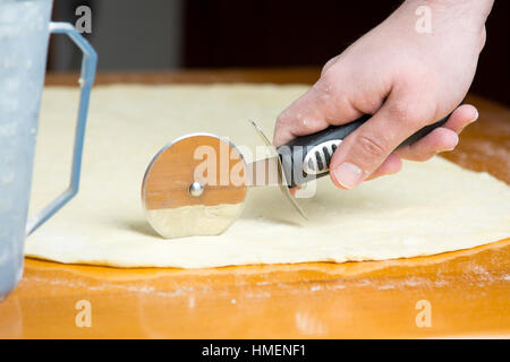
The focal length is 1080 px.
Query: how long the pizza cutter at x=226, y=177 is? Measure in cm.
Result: 19.4 cm
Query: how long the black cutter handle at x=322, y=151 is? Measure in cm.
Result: 11.0 cm
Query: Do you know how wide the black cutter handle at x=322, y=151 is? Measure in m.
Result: 0.025 m
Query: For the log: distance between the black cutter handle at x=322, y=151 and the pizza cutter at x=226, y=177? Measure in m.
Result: 0.069 m
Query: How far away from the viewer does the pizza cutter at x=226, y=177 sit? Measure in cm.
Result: 67.2 cm
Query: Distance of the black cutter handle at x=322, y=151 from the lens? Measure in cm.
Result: 69.8 cm
